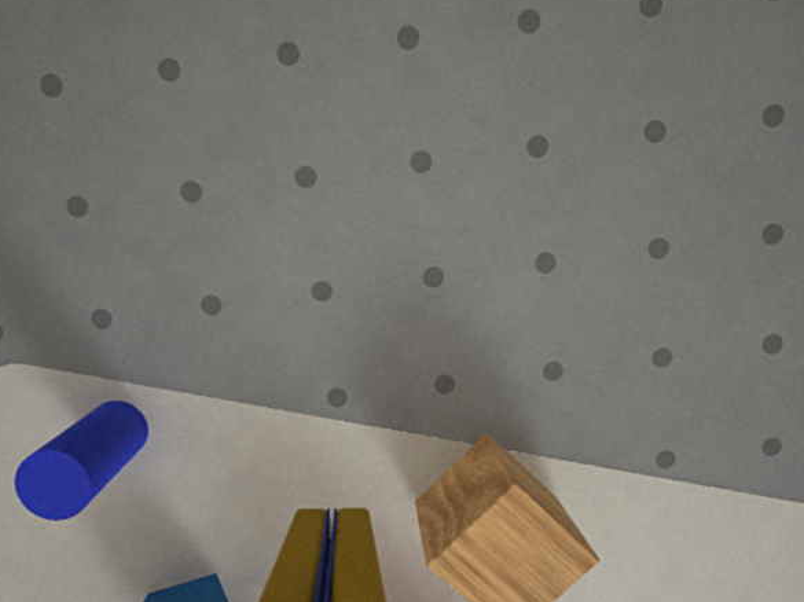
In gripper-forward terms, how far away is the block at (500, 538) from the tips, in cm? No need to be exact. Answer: 6 centimetres
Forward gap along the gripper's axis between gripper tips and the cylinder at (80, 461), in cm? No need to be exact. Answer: 5 centimetres
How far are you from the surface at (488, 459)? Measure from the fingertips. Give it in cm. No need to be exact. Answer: 11 centimetres
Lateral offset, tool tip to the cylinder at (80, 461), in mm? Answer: left 93 millimetres
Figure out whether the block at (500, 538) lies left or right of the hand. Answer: right
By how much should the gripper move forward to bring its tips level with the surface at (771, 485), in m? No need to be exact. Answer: 0.11 metres
